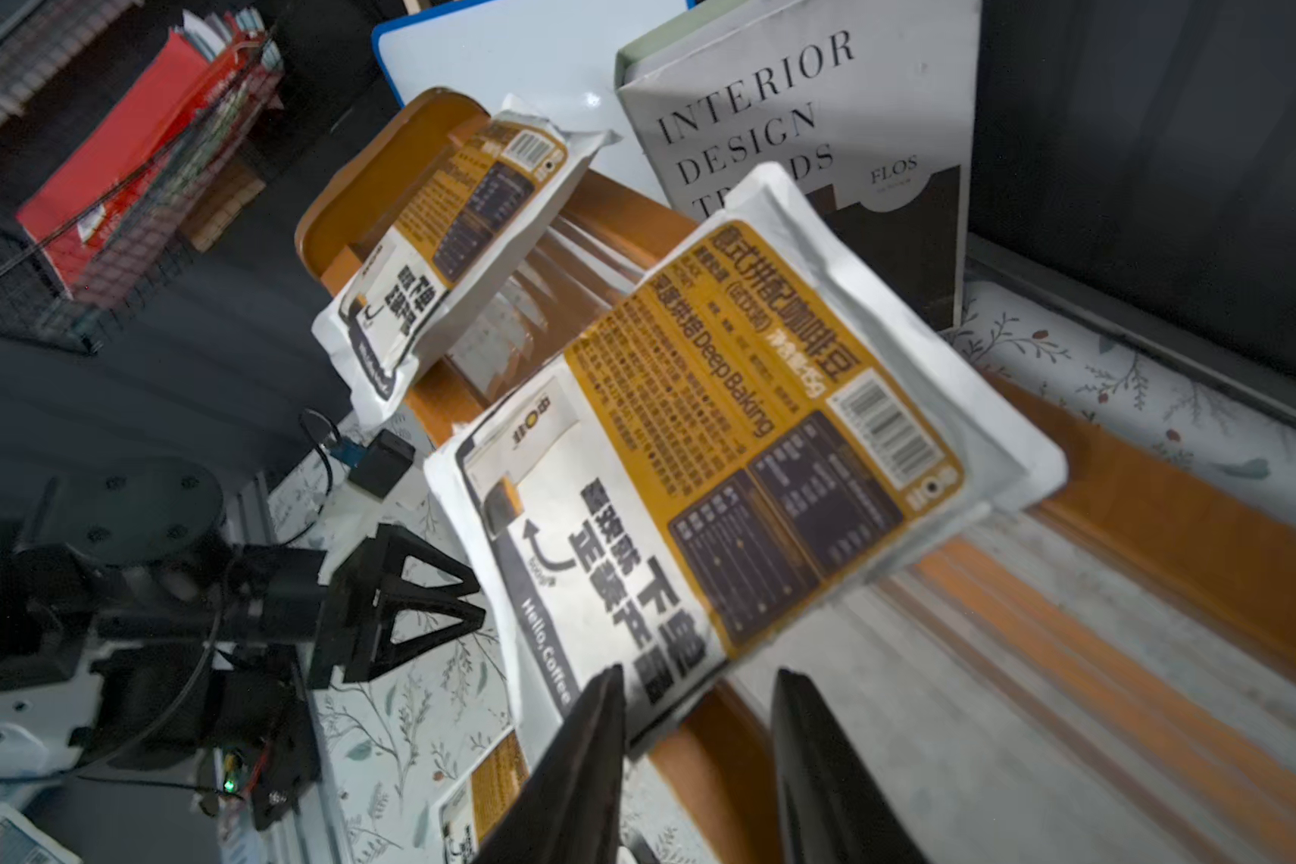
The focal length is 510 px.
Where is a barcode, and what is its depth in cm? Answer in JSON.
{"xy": [871, 409], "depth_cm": 9.3}
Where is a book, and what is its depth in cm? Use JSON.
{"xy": [820, 74], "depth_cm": 25.0}
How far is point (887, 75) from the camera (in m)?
0.252
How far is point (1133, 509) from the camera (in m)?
0.089
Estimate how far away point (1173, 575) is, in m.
0.084
